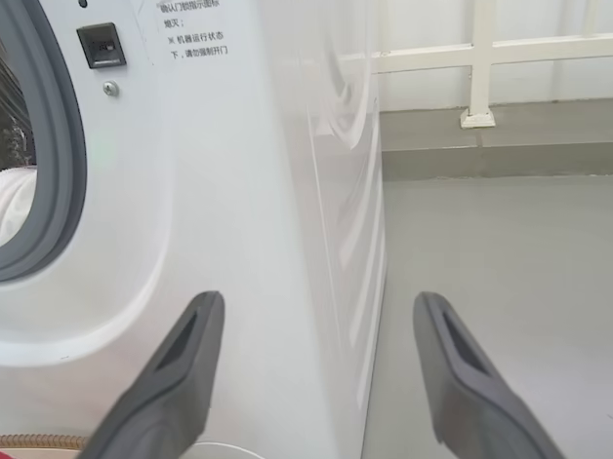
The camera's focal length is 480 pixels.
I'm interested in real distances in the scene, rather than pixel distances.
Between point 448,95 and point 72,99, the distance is 107.7 centimeters.
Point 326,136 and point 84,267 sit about 20.4 centimeters from each other.
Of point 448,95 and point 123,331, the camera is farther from point 448,95.
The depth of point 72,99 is 28.6 centimeters.
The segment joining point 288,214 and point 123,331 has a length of 17.7 centimeters.
